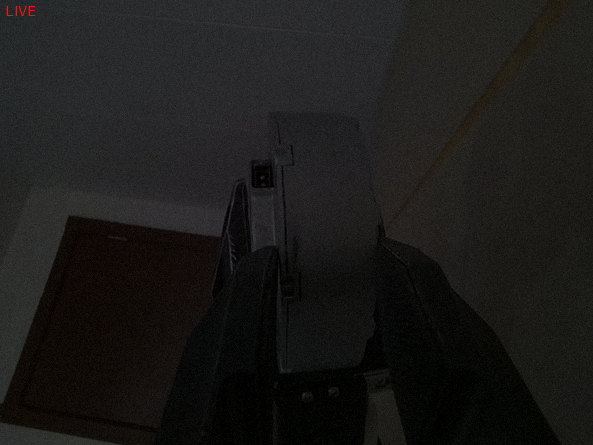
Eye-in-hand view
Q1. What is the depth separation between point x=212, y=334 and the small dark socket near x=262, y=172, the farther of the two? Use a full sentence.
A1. The camera's distance to the small dark socket near x=262, y=172 is greater than its distance to point x=212, y=334 by 52 millimeters.

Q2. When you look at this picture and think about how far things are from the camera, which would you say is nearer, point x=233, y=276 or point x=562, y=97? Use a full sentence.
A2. Between point x=233, y=276 and point x=562, y=97, the one that comes first in depth is point x=233, y=276.

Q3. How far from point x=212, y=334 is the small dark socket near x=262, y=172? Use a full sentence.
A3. Measured in 3D, the distance from the small dark socket near x=262, y=172 to point x=212, y=334 is 63 millimeters.

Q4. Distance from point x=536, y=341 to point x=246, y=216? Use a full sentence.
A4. distance from point x=246, y=216 to point x=536, y=341 is roughly 111 millimeters

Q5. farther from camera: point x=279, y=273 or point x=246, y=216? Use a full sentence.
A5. Checking point x=279, y=273 against point x=246, y=216, the farther from the camera turns out to be point x=246, y=216.

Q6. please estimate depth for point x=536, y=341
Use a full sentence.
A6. Seen from the camera, point x=536, y=341 lies at a depth of 127 millimeters.

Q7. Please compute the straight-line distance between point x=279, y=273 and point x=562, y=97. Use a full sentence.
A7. Point x=279, y=273 and point x=562, y=97 are 123 millimeters apart.

